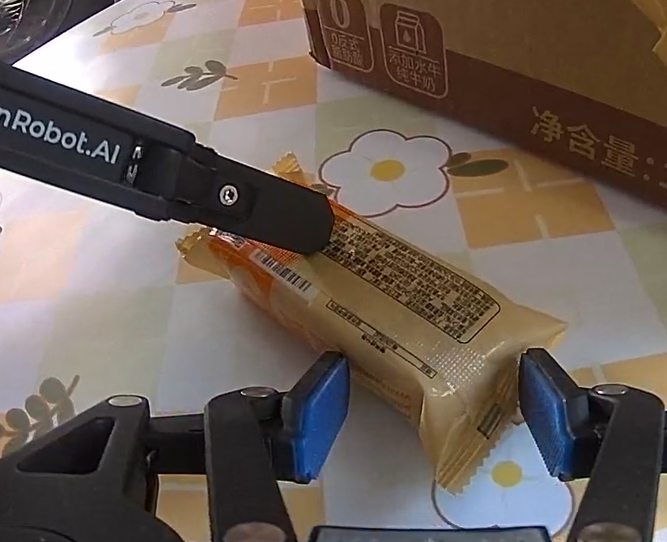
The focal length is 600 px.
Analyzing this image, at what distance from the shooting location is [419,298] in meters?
0.137

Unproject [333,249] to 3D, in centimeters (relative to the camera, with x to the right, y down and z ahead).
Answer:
(0.0, -0.6, 15.3)

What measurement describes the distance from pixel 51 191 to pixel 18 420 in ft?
0.446

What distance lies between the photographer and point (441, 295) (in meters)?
0.136

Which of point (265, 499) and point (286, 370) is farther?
point (286, 370)

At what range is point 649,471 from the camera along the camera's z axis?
0.217 ft

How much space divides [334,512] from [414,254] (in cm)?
7.3

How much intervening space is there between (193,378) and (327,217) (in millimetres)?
80

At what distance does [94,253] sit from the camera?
0.812 feet

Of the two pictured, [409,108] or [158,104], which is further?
[158,104]

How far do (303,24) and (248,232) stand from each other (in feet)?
0.831

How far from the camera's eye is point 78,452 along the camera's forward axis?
0.082 meters

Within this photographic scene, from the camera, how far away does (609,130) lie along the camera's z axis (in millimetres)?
194

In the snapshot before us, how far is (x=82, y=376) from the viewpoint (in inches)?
8.03

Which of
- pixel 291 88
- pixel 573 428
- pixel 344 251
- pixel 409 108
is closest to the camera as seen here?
pixel 573 428

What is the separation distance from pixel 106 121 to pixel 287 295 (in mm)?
62

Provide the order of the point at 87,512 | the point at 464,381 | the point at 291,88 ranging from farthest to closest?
the point at 291,88
the point at 464,381
the point at 87,512

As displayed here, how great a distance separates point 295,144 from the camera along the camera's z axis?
0.885ft

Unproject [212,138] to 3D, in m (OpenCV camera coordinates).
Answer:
(-0.061, -0.064, 0.288)

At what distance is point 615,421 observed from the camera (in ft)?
0.264

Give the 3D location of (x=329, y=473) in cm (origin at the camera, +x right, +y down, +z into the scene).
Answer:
(-0.3, 5.6, 16.2)

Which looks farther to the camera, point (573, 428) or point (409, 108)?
point (409, 108)
